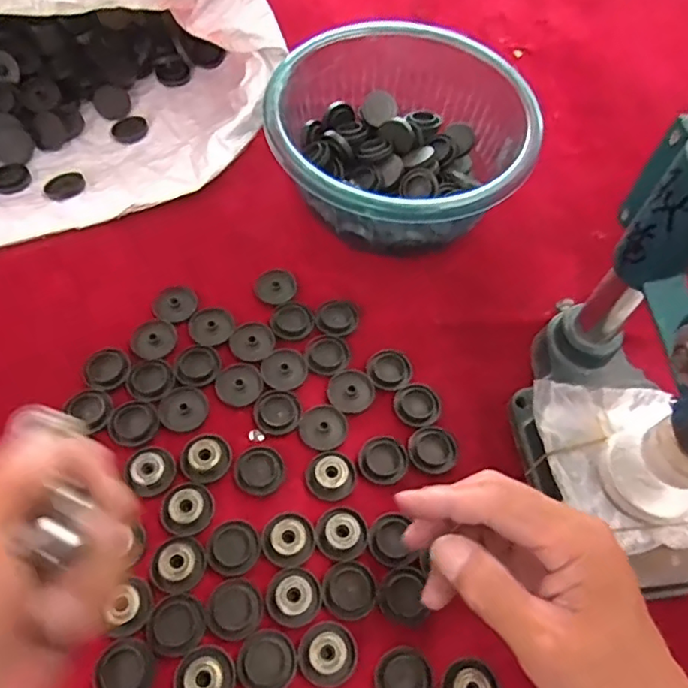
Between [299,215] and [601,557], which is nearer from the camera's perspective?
[601,557]

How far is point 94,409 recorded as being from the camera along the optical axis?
0.407 meters

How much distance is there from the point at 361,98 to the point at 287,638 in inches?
17.71

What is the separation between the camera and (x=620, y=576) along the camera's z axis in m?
0.260

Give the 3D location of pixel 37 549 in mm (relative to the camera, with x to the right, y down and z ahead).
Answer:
(-121, 81, 233)

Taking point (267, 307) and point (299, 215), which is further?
point (299, 215)

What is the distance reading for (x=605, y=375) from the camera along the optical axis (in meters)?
0.436

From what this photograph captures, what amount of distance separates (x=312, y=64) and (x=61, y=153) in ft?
0.784

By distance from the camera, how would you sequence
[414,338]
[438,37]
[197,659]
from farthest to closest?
[438,37] → [414,338] → [197,659]

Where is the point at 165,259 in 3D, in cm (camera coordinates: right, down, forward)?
(-14.5, -6.9, 47.9)

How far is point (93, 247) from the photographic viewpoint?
484mm

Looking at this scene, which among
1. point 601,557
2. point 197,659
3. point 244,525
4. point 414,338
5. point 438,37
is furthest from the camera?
point 438,37

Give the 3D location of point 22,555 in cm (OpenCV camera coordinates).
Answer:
(-12.4, 8.2, 22.8)

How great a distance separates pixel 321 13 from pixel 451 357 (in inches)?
19.13

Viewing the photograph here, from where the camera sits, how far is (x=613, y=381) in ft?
1.414

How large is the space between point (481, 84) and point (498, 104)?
0.076 feet

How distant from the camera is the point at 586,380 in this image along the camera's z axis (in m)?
0.423

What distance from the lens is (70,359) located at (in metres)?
0.434

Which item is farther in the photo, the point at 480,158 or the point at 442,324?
the point at 480,158

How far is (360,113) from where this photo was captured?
1.800 ft

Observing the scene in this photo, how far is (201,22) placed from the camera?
0.485 meters

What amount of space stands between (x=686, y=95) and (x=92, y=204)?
0.565 metres

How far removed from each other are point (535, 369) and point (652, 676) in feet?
0.750
